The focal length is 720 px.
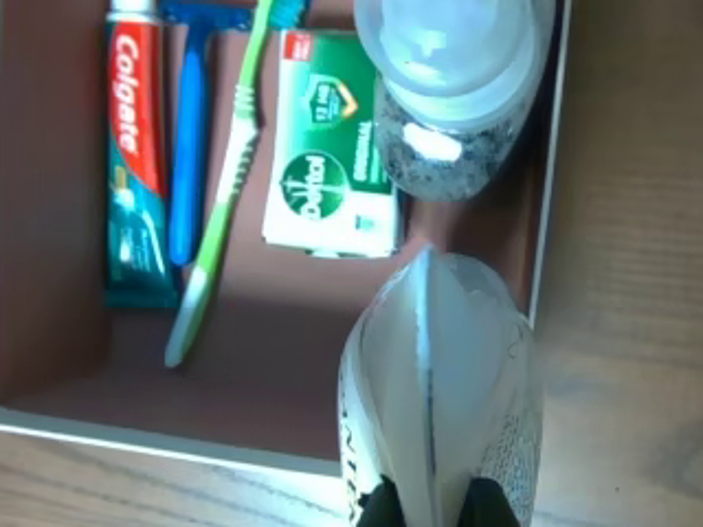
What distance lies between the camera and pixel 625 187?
290mm

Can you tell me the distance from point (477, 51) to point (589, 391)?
0.654 ft

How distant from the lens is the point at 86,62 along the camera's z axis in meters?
0.307

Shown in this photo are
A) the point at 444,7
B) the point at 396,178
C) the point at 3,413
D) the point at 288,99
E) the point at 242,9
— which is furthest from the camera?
the point at 242,9

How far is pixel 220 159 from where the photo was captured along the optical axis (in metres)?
0.325

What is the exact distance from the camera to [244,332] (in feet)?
1.086

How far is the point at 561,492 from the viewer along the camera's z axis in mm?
307

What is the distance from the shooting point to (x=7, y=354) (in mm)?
278

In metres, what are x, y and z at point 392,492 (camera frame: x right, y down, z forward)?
(0.005, 0.028, 0.086)

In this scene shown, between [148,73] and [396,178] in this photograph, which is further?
[148,73]

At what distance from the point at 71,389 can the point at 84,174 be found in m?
0.089

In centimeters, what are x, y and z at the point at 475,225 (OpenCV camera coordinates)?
(5.4, -1.6, 30.2)

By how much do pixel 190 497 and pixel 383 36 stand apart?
0.269 m

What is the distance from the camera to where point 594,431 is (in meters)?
0.302

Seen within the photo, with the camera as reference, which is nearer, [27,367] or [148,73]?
[27,367]

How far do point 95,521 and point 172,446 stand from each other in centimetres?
14.6

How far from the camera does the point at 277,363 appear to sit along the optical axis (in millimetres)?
328

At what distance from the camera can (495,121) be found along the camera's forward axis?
184mm

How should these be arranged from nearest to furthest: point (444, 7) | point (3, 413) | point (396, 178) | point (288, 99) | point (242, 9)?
point (444, 7) → point (396, 178) → point (3, 413) → point (288, 99) → point (242, 9)

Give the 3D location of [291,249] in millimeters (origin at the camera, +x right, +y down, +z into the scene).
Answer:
(-25, -6, 323)

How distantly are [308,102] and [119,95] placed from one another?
0.084m

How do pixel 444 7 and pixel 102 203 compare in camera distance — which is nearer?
pixel 444 7

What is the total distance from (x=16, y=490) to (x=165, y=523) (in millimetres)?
78
